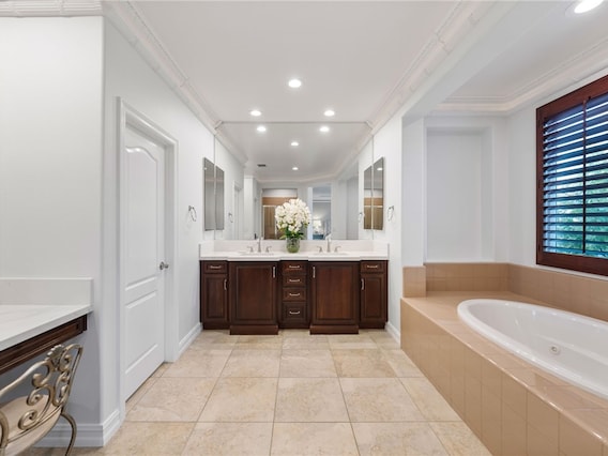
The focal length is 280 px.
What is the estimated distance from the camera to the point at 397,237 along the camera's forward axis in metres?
2.96

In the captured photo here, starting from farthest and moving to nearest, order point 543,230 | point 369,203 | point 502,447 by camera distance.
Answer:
point 369,203
point 543,230
point 502,447

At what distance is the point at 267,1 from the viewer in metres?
1.62

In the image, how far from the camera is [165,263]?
2376 mm

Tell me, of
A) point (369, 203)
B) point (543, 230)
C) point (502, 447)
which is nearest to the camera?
point (502, 447)

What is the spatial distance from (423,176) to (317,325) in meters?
1.95

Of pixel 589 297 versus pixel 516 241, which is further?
pixel 516 241

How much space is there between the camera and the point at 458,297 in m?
2.91

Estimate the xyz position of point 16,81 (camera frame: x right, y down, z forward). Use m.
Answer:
(-1.57, -0.80, 1.47)

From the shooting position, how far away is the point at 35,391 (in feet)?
3.40

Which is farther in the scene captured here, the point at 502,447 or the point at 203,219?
the point at 203,219

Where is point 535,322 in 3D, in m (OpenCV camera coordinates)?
(1.92, 0.79, 2.44)

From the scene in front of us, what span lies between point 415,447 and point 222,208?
2.93 metres

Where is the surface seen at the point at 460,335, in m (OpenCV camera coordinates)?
(1.03, 0.71, 1.92)

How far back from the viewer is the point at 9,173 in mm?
1459

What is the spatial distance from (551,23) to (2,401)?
12.8ft

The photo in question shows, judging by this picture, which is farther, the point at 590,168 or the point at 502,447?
the point at 590,168

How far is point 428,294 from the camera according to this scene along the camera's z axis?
3002 mm

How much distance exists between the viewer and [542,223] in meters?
2.77

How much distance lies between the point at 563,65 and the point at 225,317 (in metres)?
3.91

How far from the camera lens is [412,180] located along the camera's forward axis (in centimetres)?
288

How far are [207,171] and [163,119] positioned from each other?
1008mm

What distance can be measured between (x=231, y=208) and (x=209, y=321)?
141cm
